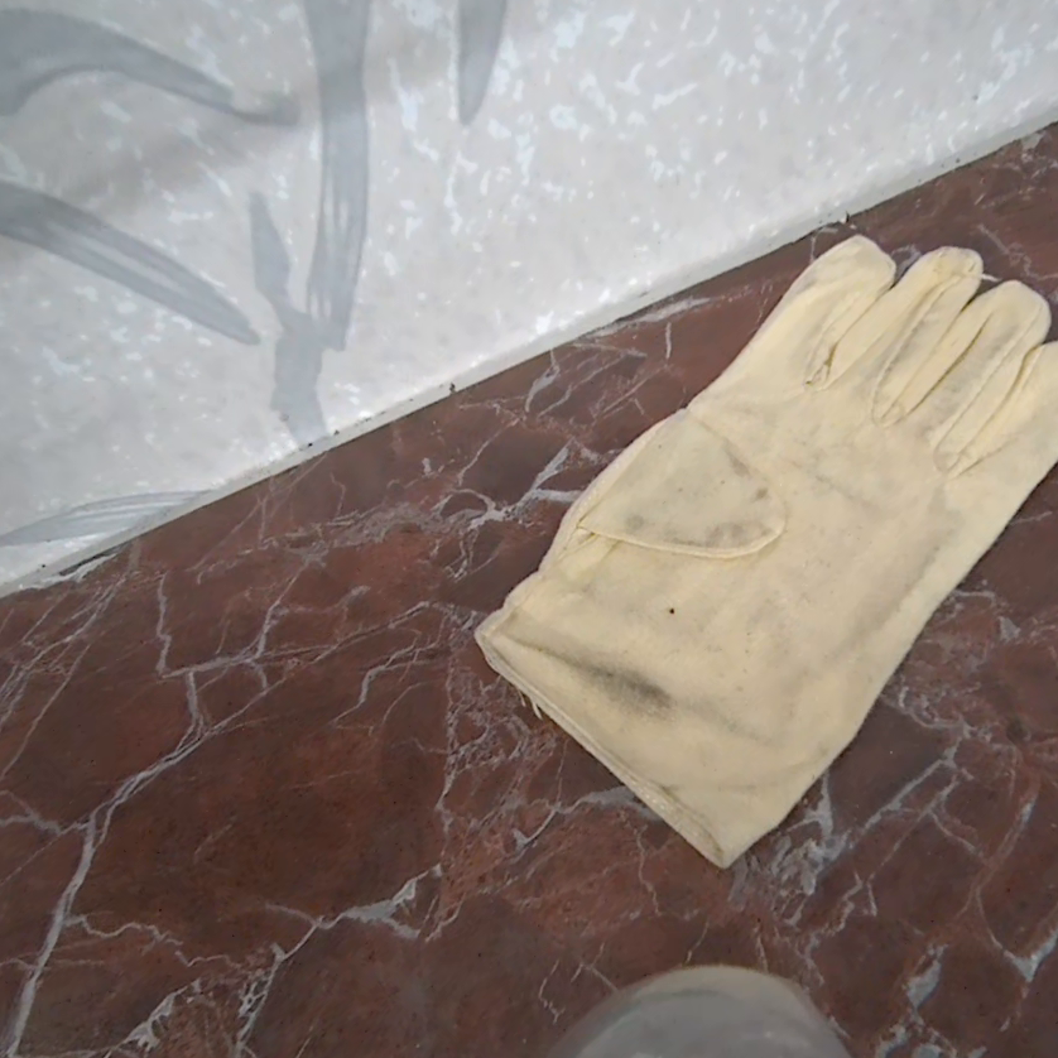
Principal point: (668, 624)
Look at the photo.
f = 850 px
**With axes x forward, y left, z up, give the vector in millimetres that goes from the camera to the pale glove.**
(316, -37, 23)

